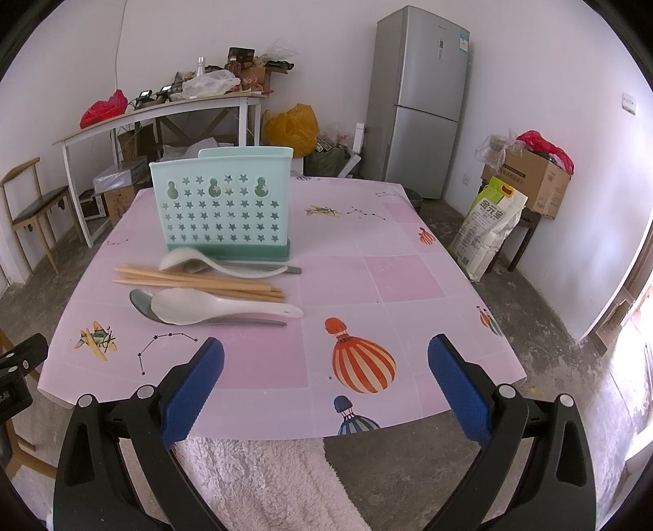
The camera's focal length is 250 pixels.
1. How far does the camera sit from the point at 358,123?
The depth is 187.3 centimetres.
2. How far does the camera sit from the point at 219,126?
The depth is 161.2 centimetres.
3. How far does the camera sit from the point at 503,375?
The depth is 20.9 centimetres.
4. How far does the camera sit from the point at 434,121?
The depth is 154.6 centimetres.
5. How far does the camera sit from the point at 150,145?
The depth is 152.6 centimetres.
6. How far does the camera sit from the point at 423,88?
The depth is 137.1 centimetres.
